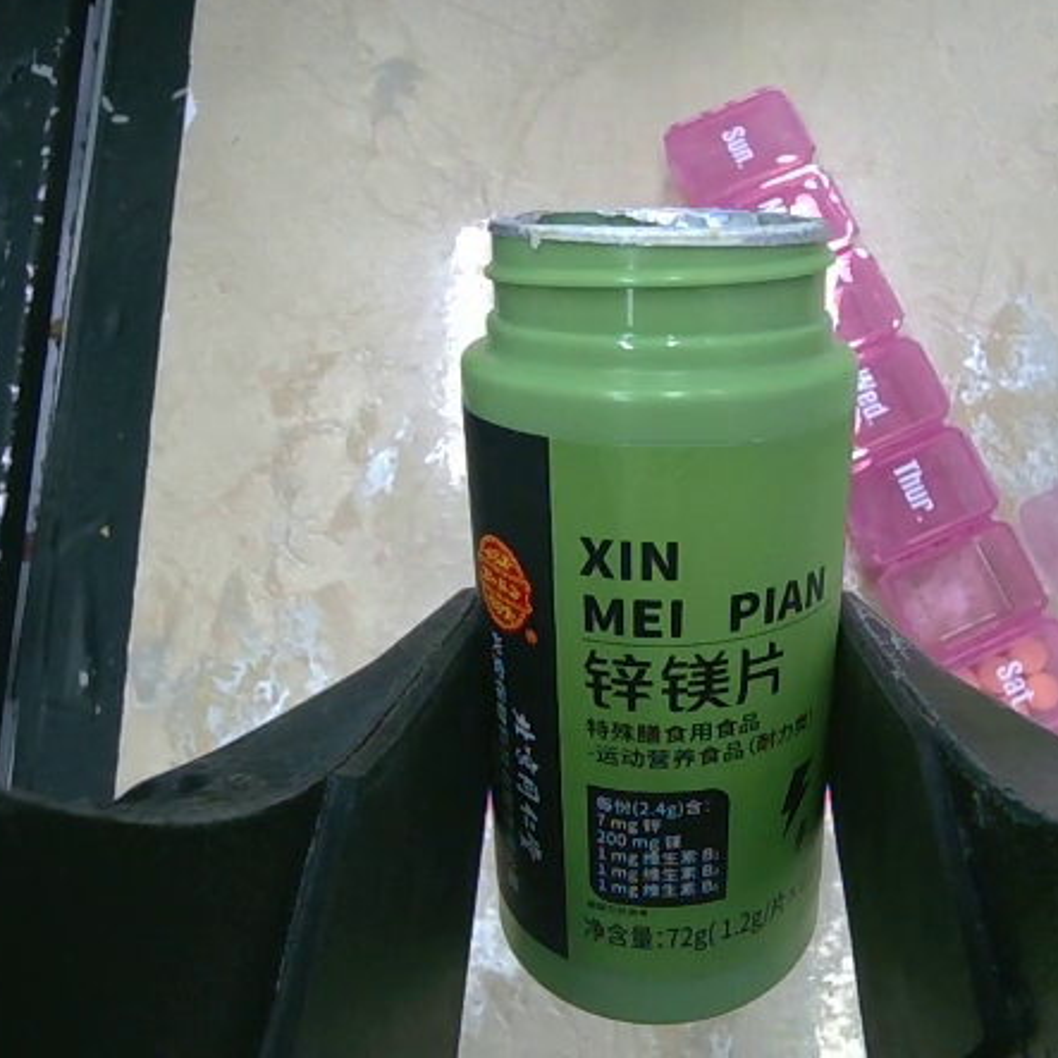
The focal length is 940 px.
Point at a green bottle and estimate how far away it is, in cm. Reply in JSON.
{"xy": [660, 378], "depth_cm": 9.6}
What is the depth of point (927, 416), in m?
0.256
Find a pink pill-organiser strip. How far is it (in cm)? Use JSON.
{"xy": [963, 591], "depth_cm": 26.6}
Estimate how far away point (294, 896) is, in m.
0.066
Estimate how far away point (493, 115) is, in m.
0.303
